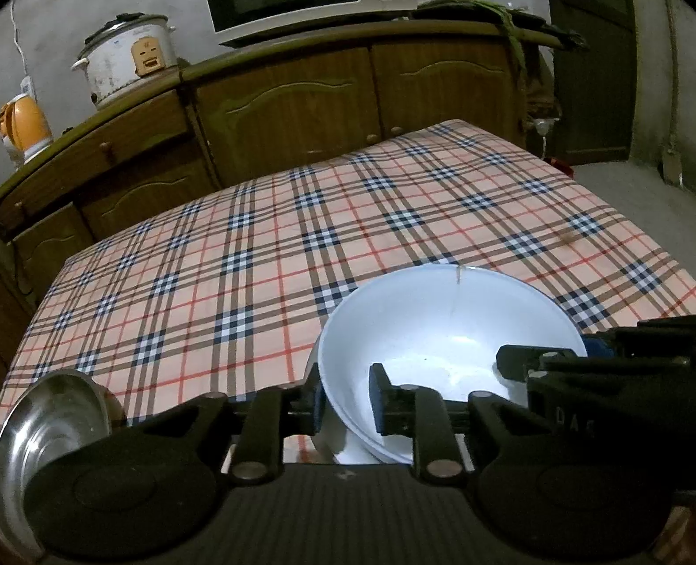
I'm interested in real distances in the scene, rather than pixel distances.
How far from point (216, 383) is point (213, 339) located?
5.2cm

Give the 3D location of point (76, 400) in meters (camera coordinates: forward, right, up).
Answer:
(0.222, -0.262, -0.110)

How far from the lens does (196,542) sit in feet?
0.118

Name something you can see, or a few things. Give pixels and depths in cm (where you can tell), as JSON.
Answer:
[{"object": "steel bowl", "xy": [48, 419]}, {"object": "wooden cabinet", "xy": [305, 106], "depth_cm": 61.3}, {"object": "worktop", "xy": [394, 206], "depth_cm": 40.5}, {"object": "white bowl", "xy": [438, 330], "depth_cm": 19.3}, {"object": "rice cooker", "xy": [129, 56], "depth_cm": 54.4}, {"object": "orange kettle", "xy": [24, 127]}]

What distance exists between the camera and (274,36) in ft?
1.942

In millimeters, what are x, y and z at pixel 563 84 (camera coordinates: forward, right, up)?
(1107, 1012, 954)

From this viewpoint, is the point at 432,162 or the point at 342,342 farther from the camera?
the point at 432,162

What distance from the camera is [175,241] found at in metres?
0.438

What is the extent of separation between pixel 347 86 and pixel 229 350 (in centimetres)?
58.0

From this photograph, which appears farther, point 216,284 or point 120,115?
point 120,115

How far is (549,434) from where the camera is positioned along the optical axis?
0.063 meters

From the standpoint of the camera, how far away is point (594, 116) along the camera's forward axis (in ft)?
4.072

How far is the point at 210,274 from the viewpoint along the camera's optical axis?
359 mm

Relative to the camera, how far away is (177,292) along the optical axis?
344 millimetres

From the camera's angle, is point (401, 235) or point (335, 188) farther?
point (335, 188)

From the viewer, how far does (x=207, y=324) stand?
298 millimetres

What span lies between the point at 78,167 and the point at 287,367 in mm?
726

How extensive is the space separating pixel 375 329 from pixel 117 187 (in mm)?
757
